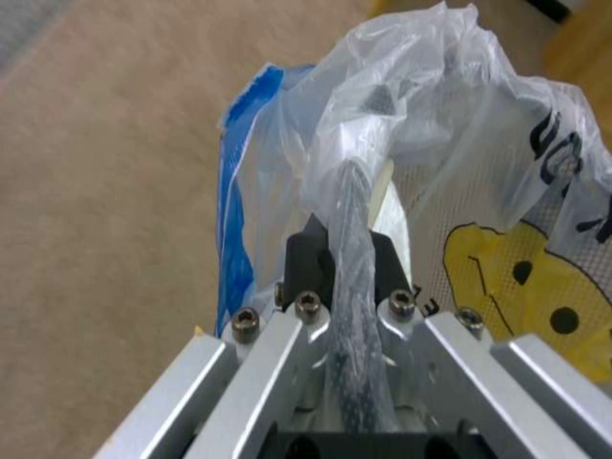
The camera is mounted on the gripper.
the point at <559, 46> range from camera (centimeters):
111.6
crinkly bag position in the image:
<447, 121>
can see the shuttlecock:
no
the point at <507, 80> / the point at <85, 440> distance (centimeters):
45.9
